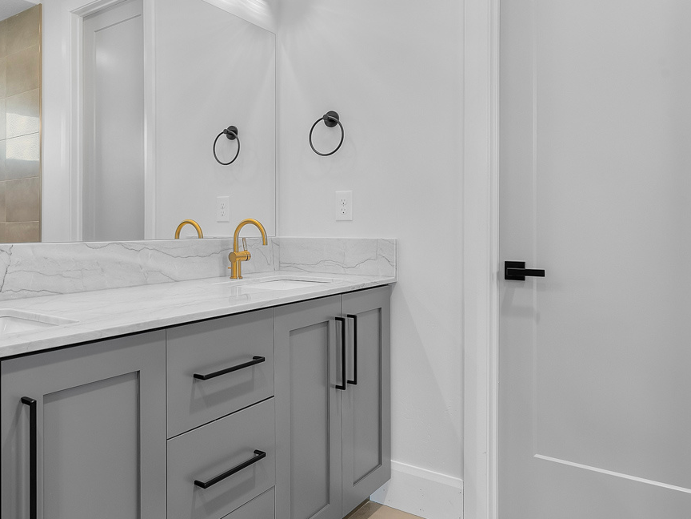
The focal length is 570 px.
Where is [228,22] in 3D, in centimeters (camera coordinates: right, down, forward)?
(-48, -96, 222)

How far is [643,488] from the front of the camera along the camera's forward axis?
6.35 feet

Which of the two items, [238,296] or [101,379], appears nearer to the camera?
[101,379]

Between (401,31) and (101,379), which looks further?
(401,31)

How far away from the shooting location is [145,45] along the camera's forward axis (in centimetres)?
185

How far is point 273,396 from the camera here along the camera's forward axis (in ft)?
5.08

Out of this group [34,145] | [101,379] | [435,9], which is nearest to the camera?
[101,379]

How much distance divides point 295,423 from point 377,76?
1.31m

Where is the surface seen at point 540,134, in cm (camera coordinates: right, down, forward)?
(63, -42, 200)

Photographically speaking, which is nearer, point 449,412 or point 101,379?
point 101,379

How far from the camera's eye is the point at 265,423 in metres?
1.52

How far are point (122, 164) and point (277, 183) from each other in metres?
0.80

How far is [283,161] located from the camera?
245 cm

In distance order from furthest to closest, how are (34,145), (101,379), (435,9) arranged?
(435,9) > (34,145) > (101,379)

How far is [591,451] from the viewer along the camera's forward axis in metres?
2.00

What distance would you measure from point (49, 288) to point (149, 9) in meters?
1.02

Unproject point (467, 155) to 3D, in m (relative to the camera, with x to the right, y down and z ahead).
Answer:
(0.40, -0.36, 2.02)

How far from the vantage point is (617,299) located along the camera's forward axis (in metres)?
1.93

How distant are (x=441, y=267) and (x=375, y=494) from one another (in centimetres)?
90

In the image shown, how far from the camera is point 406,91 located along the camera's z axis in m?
2.15

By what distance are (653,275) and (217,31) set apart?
1724 millimetres

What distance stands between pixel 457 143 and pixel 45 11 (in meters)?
1.39

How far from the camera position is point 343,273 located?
2.30 meters
